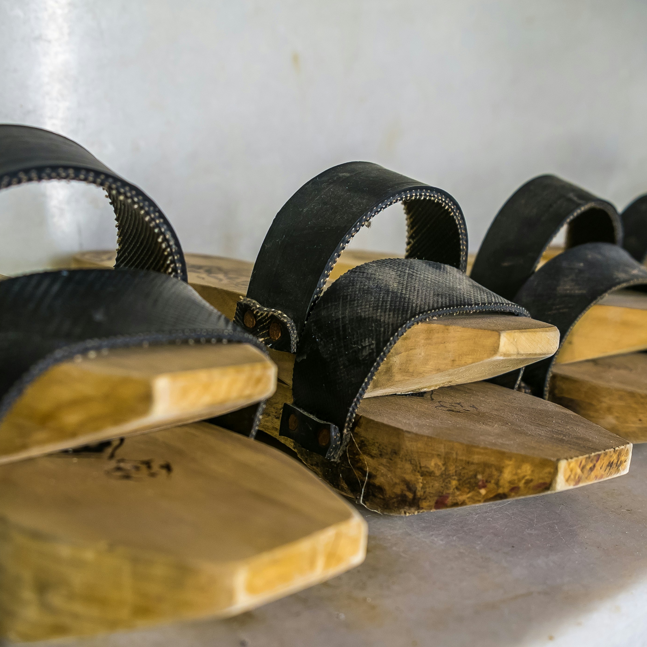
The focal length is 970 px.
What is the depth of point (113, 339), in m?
0.341
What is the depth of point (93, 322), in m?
0.344
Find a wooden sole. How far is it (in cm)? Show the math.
Position in the image: (411, 350)
Edge pixels: (75, 259), (548, 355)
Size in pixels = sqrt((548 - 75)**2 + (355 - 259)**2) = 483 px
Actual size ~ 22.9 cm
Distance from the camera = focal length * actual size / size in pixels = 970 * 22.9 / 483 = 46.0 cm
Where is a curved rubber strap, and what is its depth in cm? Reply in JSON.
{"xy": [8, 364], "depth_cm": 32.9}
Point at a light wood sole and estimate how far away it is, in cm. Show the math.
Position in the image: (461, 447)
Edge pixels: (263, 430), (629, 447)
Size in pixels = sqrt((629 - 263)**2 + (447 - 430)**2) = 366 px
Actual size ~ 16.7 cm
Distance from the camera = focal length * actual size / size in pixels = 970 * 16.7 / 366 = 44.3 cm
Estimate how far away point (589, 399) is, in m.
0.564
